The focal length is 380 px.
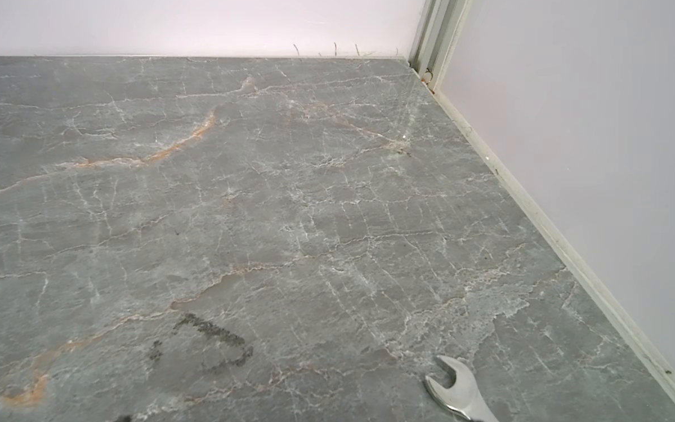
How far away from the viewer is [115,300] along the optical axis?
186 millimetres

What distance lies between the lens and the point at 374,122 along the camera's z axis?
1.140 feet

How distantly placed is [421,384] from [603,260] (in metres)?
0.160

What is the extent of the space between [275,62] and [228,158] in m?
0.157

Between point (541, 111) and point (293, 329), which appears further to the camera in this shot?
point (541, 111)

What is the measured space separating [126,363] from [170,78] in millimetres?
259

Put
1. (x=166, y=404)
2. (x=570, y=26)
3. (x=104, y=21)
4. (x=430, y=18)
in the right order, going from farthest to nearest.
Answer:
(x=430, y=18) > (x=104, y=21) > (x=570, y=26) > (x=166, y=404)

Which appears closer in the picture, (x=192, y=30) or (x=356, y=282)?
(x=356, y=282)

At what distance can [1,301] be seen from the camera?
17.3 cm

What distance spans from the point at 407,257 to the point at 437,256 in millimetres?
20

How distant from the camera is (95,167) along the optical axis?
0.248 m

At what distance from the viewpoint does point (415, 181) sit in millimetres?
301

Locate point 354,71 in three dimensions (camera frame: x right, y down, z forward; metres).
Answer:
(0.015, -0.136, 0.409)

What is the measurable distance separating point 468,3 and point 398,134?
151mm

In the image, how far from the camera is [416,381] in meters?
0.190

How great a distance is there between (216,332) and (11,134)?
219 millimetres

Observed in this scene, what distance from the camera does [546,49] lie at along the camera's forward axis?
0.322 m

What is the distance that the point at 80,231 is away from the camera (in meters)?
0.210

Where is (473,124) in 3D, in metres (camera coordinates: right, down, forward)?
(0.125, -0.075, 0.378)

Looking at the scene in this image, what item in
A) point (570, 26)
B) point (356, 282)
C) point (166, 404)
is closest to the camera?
point (166, 404)

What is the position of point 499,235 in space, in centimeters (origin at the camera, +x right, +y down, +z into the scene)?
(11.0, 1.6, 27.7)

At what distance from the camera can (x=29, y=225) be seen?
207mm

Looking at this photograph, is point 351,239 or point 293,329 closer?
point 293,329
